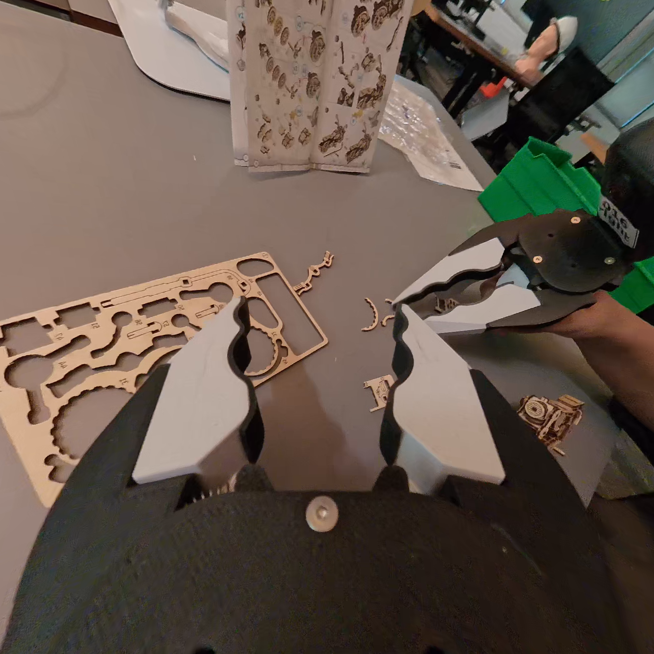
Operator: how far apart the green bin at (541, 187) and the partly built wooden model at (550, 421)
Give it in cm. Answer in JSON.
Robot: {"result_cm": 36.9}
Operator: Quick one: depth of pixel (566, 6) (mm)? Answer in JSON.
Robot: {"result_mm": 3710}
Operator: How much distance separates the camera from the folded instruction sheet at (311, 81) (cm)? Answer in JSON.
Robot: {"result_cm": 24.7}
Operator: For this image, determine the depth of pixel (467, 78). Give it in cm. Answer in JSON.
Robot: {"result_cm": 233.2}
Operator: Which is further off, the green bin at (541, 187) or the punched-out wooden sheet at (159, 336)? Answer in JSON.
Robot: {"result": "green bin"}
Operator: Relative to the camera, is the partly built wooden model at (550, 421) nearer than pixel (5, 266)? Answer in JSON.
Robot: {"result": false}
